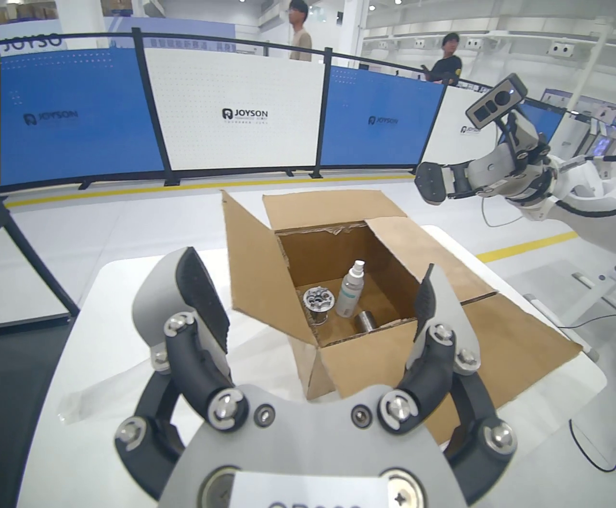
Prompt: The spot at pixel (208, 44) — depth? Roughly is fine.
Response: 1.7 meters.

Prompt: If I'm looking through this camera, how far away is the spot at pixel (442, 143)? Roughly is fine.
Response: 2.9 meters.

Prompt: between the spot at pixel (506, 87) and the spot at pixel (431, 284) which is further from camera
Response: The spot at pixel (506, 87).

